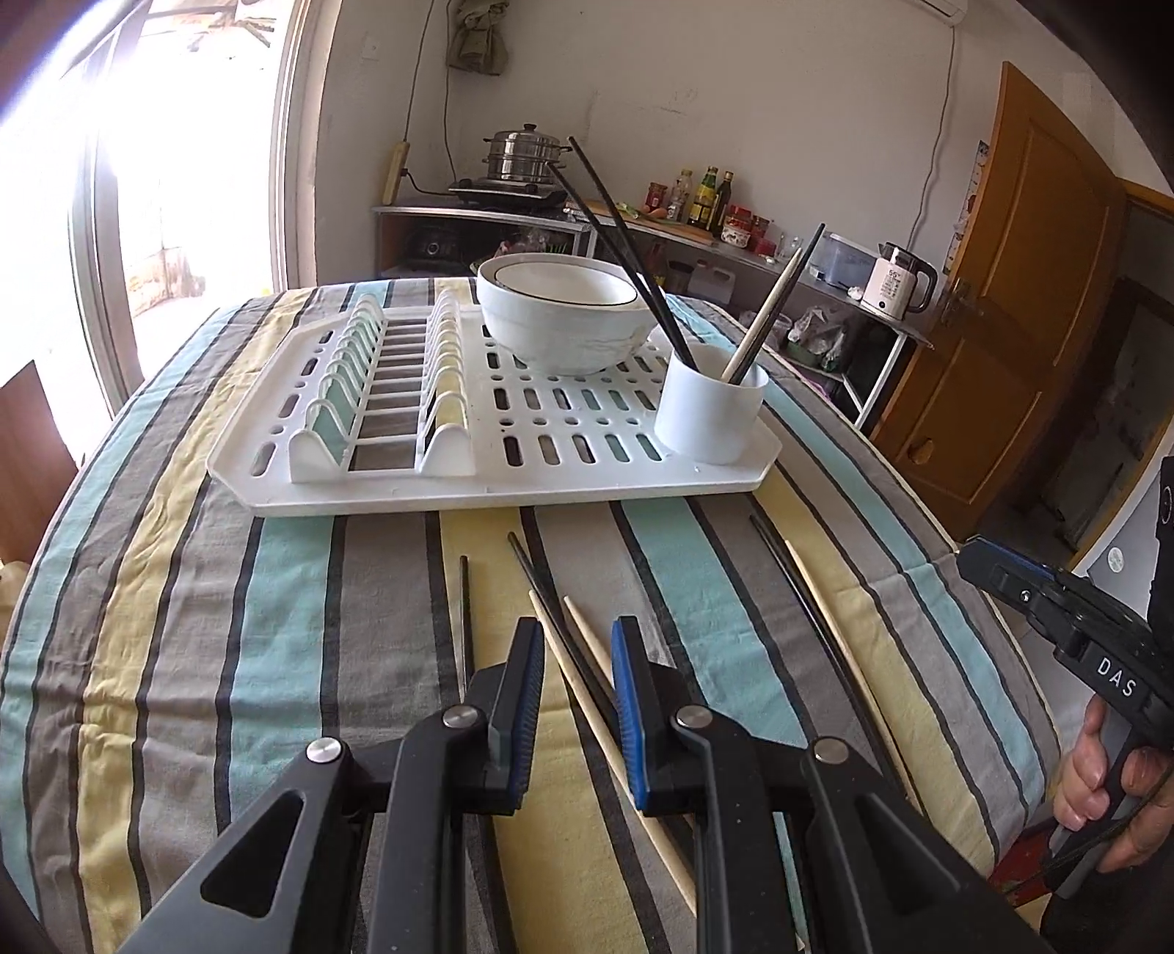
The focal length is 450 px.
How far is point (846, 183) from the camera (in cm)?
110.0
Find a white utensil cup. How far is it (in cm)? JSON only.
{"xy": [706, 419], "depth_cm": 27.3}
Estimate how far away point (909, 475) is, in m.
1.438
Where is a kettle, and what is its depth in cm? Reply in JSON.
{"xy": [894, 273], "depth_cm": 94.6}
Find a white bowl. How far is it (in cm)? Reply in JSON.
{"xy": [564, 312], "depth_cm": 28.5}
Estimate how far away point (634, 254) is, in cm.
24.2
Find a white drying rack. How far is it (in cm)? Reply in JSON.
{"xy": [373, 409], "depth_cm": 28.6}
